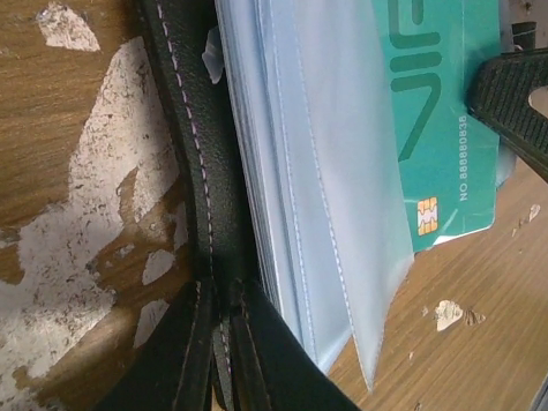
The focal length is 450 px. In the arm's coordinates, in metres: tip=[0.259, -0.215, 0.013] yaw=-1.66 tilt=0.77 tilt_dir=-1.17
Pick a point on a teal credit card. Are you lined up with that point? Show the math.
Teal credit card: at (435, 2)
Where the gripper would land if it went straight down: (221, 308)
Offset right in the picture ≈ 0.072 m
Offset up in the picture ≈ 0.070 m
Picture right, in the arm's axes = (cos(yaw), sin(yaw)) = (cos(-1.66), sin(-1.66)) = (-0.089, -0.996)
Picture up, in the arm's axes = (-sin(yaw), cos(yaw)) = (0.996, -0.089)
Move = offset right * picture right + offset up * picture up = 0.072 * (-0.089, -0.996) + 0.070 * (0.996, -0.089) = (0.063, -0.078) m
New position = tip + move = (0.259, -0.215) + (0.063, -0.078) = (0.322, -0.293) m
Distance to move = sqrt(0.063^2 + (-0.078)^2) = 0.100 m
Lined up (within 0.02 m)? 0.100 >= 0.02, so no
